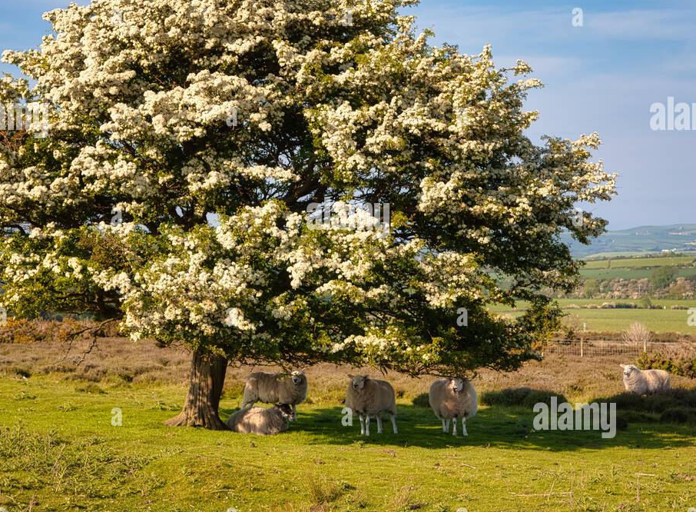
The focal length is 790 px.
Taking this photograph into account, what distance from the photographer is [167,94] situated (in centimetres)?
2353

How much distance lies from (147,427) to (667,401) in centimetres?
2608

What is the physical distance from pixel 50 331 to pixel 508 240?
54690 millimetres

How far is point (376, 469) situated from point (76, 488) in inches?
311

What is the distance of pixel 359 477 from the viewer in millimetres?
19766

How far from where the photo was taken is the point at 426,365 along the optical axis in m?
24.1

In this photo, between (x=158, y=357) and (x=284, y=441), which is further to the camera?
(x=158, y=357)

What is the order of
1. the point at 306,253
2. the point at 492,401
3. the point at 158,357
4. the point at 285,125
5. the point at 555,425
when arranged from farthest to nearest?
the point at 158,357 → the point at 492,401 → the point at 555,425 → the point at 285,125 → the point at 306,253

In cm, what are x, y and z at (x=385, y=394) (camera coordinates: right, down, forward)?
(139, 515, 2922)

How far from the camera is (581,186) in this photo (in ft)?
83.8

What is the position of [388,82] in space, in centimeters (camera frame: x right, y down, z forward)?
(126, -541, 2455)

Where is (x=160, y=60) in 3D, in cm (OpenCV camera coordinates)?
(-601, -629, 2526)

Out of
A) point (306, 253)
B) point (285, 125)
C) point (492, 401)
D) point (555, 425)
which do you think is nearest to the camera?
point (306, 253)

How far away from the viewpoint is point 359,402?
94.7ft

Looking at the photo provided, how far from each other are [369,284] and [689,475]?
1034 centimetres

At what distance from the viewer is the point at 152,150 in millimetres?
23788

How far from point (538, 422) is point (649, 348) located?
113 ft

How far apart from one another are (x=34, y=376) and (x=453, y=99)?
102 ft

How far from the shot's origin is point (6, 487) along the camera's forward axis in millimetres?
16186

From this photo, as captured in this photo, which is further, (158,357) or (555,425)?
(158,357)

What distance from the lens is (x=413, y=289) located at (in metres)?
24.0

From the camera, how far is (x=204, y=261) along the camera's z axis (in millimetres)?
22798
